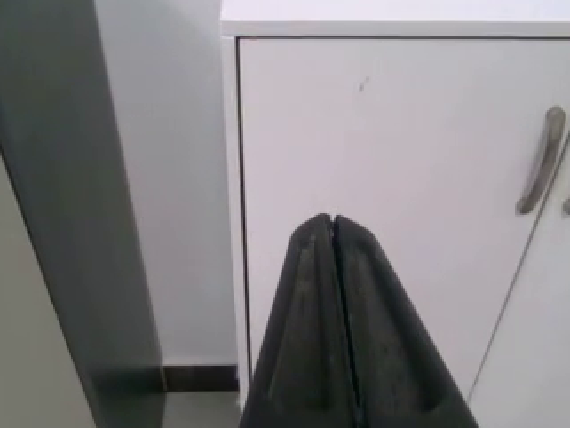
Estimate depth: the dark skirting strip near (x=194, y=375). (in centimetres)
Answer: I'd say 113.6 cm.
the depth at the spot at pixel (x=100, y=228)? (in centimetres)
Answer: 71.7 cm from the camera.
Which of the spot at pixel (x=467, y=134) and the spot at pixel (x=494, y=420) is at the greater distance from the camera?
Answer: The spot at pixel (x=494, y=420) lies farther out.
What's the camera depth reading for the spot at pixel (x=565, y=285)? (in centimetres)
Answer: Somewhere near 59.7 cm.
